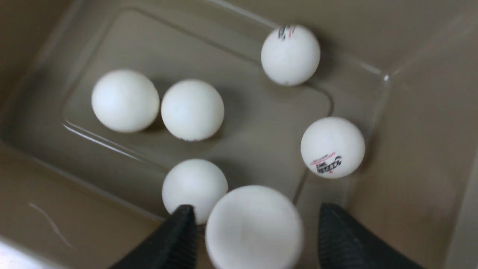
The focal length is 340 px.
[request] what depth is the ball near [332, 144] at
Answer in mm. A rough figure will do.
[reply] 204 millimeters.
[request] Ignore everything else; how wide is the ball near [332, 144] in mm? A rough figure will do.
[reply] 39 millimeters.
